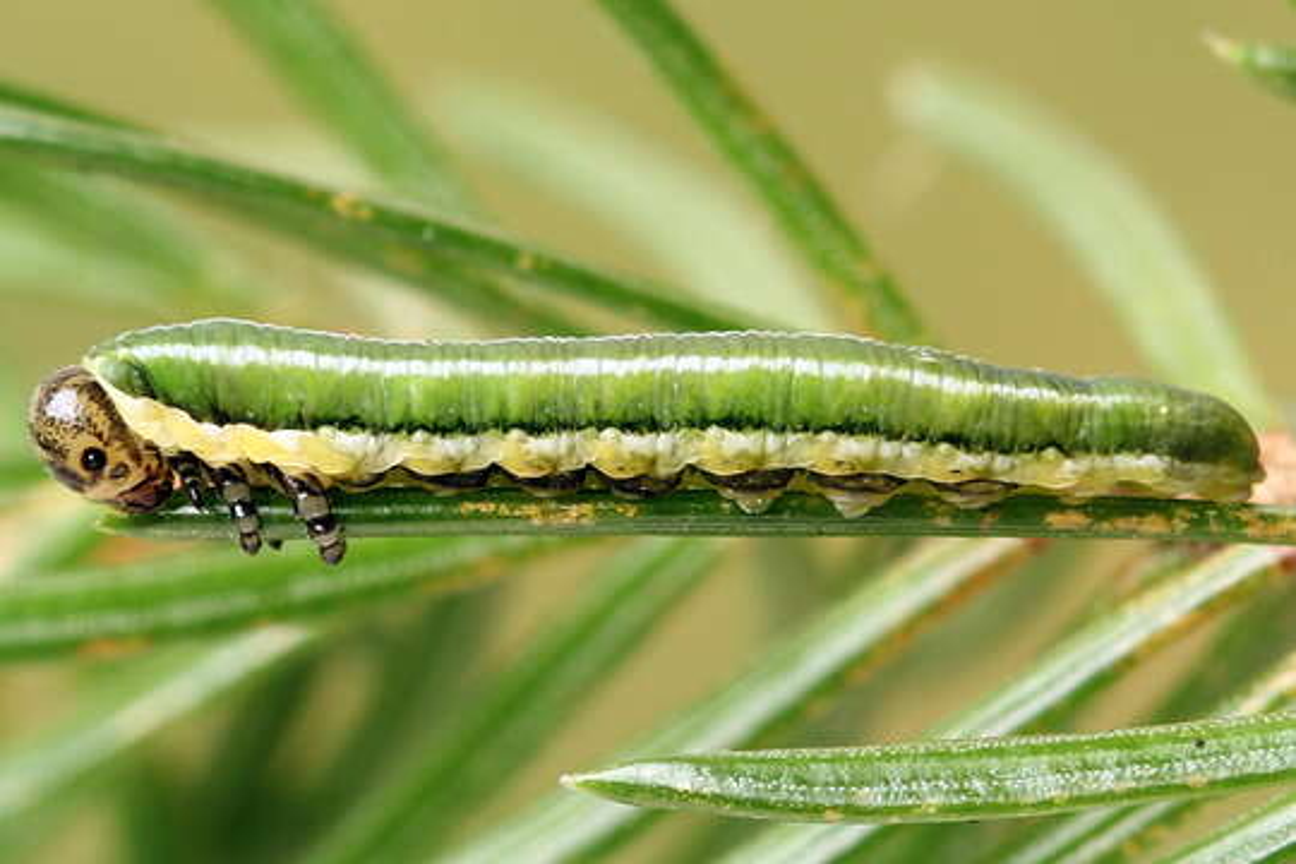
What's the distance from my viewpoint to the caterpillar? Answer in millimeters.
40 mm.

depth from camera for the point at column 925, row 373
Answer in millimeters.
40 mm.

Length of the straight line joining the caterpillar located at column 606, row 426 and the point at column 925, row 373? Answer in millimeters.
5 mm.

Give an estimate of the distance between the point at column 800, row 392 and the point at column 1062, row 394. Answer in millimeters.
4 mm.

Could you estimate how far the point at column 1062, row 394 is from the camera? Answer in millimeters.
41 mm.

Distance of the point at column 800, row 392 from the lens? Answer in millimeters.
40 mm.

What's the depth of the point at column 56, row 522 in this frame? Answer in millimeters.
51 mm.

